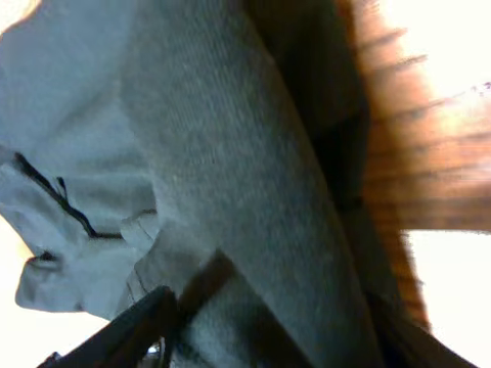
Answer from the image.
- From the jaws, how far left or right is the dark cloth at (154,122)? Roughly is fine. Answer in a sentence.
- The left-right offset of the dark cloth at (154,122) with respect to the end effector is 3 cm to the left.
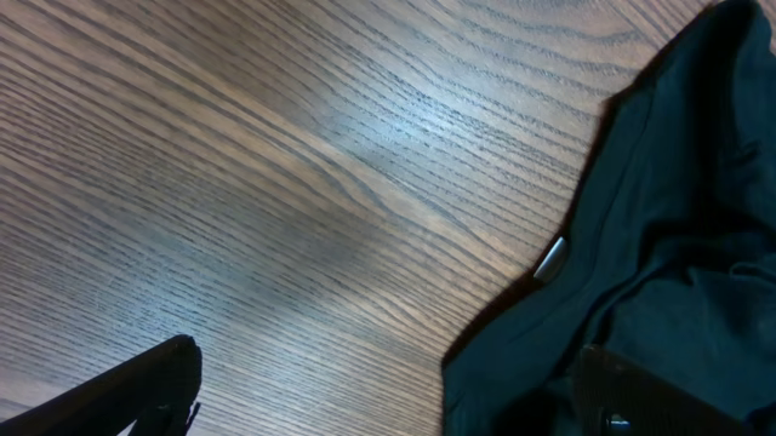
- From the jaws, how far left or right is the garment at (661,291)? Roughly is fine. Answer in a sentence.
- The left-right offset of the garment at (661,291) with respect to the end effector is 16 cm to the right.
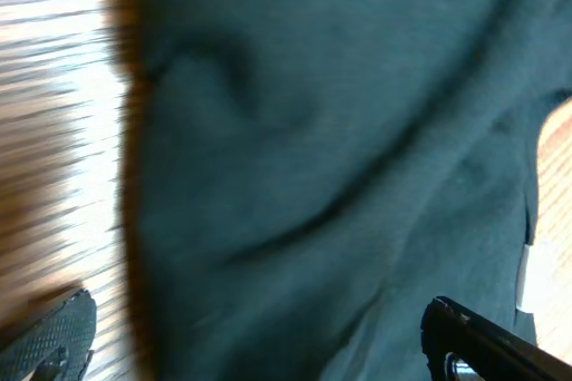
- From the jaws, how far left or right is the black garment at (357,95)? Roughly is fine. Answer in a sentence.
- The left-right offset of the black garment at (357,95) with respect to the end effector is 4 cm to the right.
